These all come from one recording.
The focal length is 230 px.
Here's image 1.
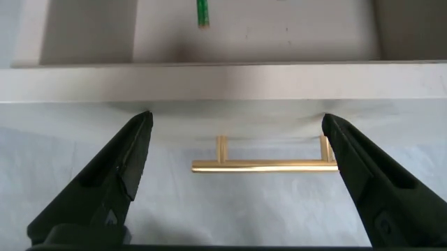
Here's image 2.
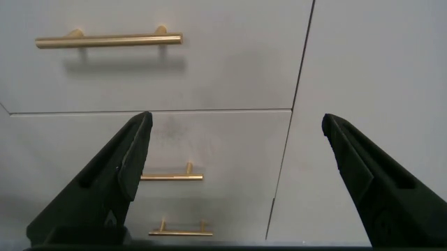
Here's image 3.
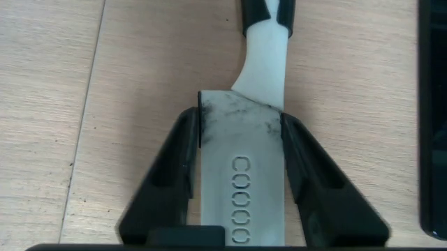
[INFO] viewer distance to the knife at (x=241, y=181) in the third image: 0.117 m
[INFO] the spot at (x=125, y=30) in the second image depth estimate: 0.207 m
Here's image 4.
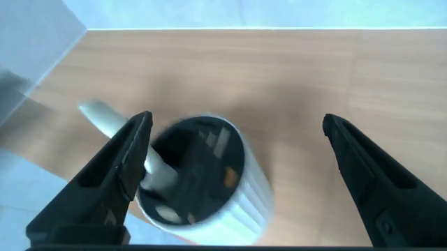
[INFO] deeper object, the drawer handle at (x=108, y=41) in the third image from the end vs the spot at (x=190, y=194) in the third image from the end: The spot at (x=190, y=194) in the third image from the end
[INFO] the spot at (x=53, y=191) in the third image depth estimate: 0.128 m
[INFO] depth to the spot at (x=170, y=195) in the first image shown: 0.658 m
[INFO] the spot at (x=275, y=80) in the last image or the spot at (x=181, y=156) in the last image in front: The spot at (x=181, y=156) in the last image
